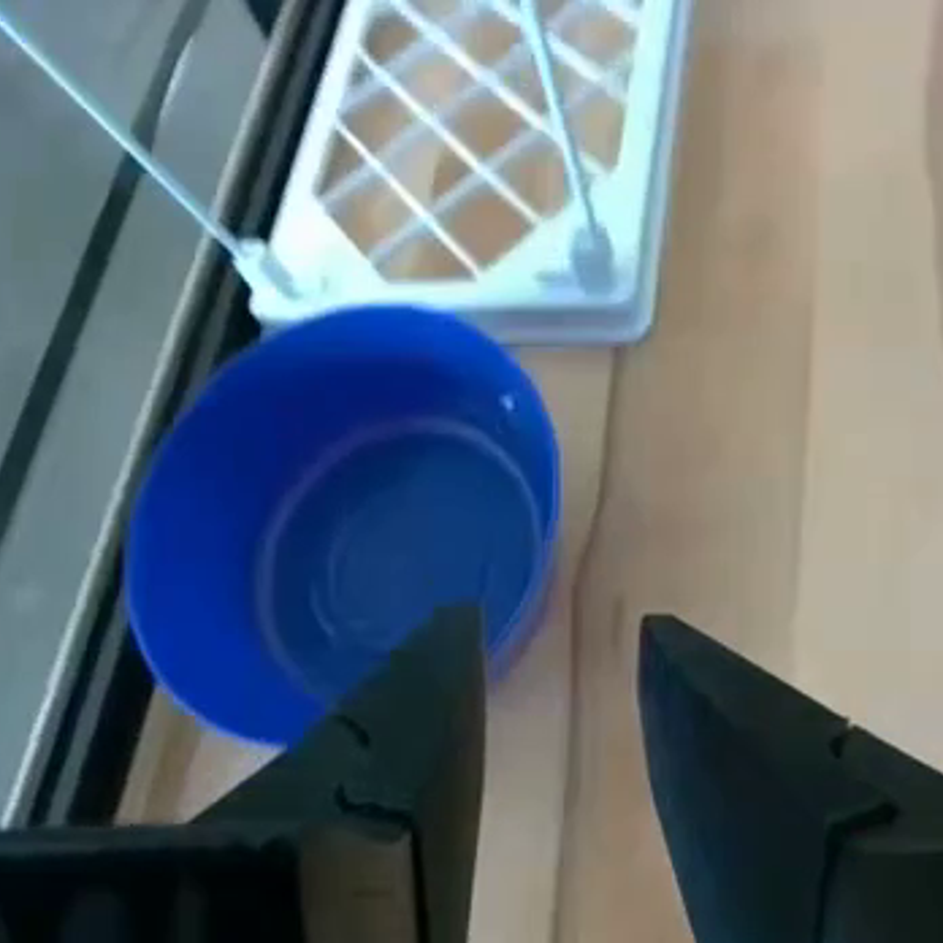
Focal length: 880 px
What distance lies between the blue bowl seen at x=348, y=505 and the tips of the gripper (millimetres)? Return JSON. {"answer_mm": 170}
